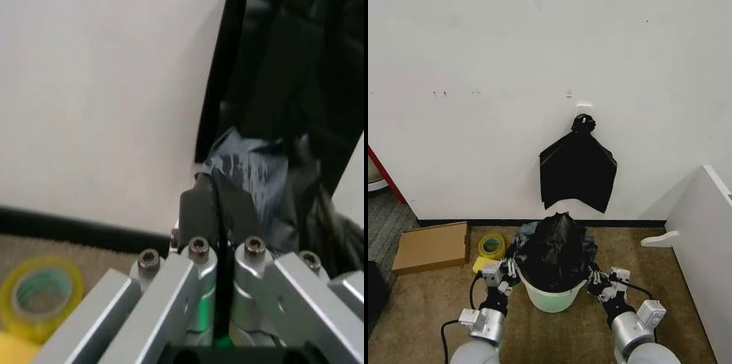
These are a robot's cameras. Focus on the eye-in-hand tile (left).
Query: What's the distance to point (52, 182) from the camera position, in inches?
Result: ~19.3 in
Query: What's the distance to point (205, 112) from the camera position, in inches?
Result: ~18.0 in
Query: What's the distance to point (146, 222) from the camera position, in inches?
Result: ~21.7 in
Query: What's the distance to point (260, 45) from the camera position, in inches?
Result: ~14.8 in
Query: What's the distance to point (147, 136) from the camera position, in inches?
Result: ~18.8 in
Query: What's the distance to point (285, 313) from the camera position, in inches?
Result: ~2.8 in
